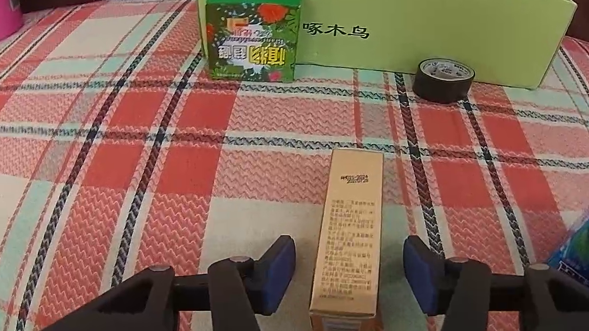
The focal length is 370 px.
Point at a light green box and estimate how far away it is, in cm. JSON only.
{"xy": [416, 11], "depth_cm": 23.2}
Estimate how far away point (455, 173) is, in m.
0.210
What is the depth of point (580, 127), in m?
0.267
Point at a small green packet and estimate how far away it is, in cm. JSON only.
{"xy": [251, 26], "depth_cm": 21.5}
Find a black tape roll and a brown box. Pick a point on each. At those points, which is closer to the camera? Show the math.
Black tape roll: at (441, 80), depth ≈ 24.3 cm
Brown box: at (345, 287), depth ≈ 11.7 cm
Comparison: 11.7 < 24.3
Closer: brown box
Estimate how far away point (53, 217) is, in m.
0.150
